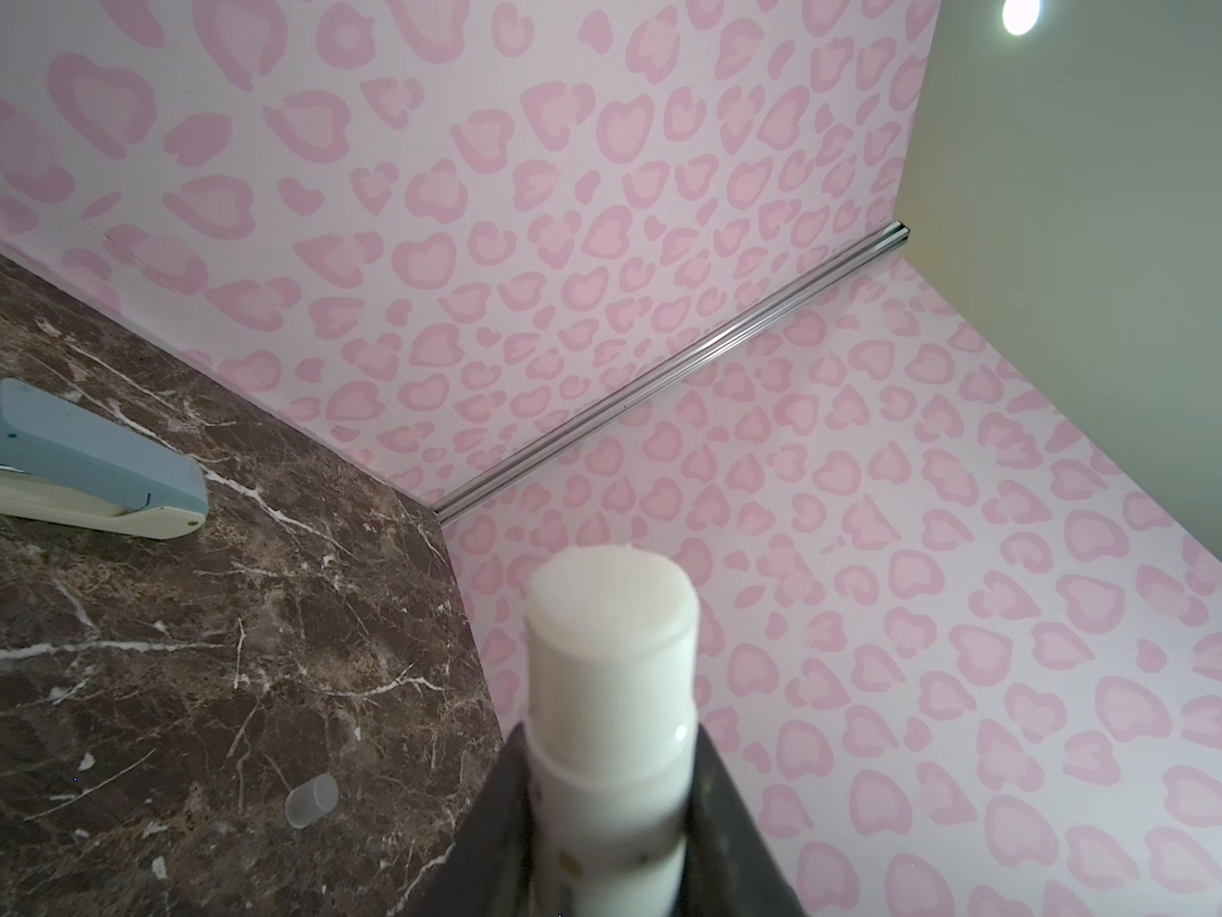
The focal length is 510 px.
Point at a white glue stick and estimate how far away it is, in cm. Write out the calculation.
Pixel: (611, 720)
Edge pixels: (525, 730), (696, 732)
Apparent size = √((696 − 525)² + (732 − 730)²) = 171 px
True size ≈ 2.3 cm
Depth = focal length × true size / apparent size = 510 × 2.3 / 171 = 6.9 cm
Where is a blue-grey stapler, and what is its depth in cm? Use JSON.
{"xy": [25, 456], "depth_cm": 28.0}
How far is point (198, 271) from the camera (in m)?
0.48
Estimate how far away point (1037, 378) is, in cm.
77.6
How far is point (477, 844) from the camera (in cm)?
6.6
